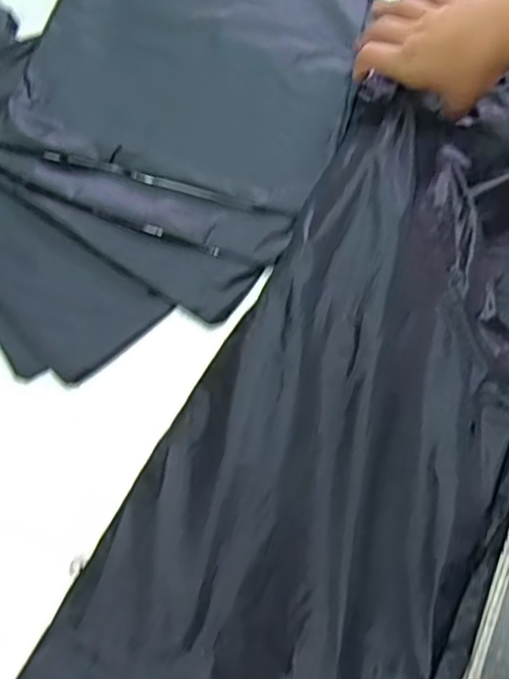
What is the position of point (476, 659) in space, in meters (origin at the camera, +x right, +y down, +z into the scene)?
(0.140, 0.201, 0.402)

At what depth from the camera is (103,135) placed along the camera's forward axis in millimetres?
495

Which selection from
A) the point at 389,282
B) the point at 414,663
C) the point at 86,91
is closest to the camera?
the point at 414,663

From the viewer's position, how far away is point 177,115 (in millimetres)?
504

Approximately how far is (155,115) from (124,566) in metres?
0.352

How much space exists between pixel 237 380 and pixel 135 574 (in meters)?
0.124

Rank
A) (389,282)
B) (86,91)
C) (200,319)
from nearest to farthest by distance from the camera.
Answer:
(389,282), (200,319), (86,91)

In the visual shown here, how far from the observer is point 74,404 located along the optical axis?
436mm

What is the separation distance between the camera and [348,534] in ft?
1.219

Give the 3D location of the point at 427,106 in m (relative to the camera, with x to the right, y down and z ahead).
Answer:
(0.139, -0.187, 0.473)

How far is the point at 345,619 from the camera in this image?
1.169ft

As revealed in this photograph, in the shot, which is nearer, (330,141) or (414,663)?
(414,663)

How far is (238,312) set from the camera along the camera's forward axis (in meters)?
0.452

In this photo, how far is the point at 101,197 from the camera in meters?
0.484

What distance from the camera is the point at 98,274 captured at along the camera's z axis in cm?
46.4

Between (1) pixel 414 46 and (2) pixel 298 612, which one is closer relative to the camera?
(2) pixel 298 612

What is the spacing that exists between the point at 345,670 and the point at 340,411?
0.461 feet

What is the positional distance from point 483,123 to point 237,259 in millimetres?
249

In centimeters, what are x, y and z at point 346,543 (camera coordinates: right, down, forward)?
(5.4, 11.9, 37.0)

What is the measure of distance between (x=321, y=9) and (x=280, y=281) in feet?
1.002

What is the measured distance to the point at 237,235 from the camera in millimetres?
479

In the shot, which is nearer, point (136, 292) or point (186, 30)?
point (136, 292)

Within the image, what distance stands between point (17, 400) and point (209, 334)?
0.467ft
